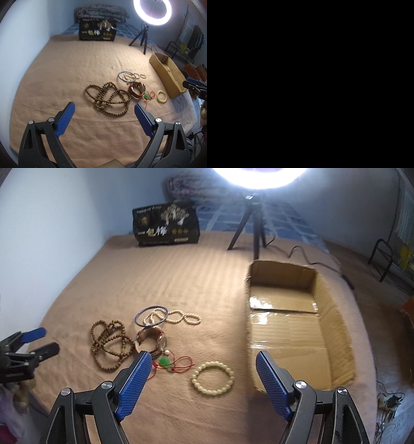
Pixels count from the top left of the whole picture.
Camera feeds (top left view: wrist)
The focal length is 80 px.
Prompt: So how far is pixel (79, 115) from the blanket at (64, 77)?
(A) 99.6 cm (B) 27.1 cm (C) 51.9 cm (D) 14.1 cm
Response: D

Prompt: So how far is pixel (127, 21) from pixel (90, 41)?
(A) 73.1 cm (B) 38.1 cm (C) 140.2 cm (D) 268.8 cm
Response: C

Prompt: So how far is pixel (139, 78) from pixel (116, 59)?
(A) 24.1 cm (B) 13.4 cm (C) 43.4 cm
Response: B

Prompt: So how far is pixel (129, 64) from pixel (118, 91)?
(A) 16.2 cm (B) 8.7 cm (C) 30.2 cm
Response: A

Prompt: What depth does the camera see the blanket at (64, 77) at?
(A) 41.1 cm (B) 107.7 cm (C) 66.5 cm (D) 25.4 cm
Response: D

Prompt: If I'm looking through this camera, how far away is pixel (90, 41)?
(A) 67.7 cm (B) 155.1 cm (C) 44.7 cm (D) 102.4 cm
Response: C

